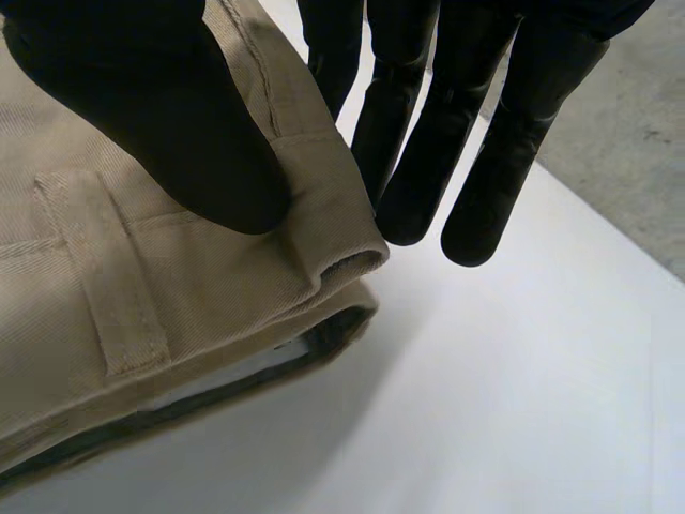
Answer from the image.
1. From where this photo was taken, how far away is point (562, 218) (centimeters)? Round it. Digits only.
51
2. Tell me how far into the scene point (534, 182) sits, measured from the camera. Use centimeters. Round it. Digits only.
54
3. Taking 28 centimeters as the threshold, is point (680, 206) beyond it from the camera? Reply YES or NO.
YES.
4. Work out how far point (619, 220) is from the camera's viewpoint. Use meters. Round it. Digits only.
0.55
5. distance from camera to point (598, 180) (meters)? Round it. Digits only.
0.55
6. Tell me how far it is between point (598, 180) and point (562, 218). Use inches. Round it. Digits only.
4
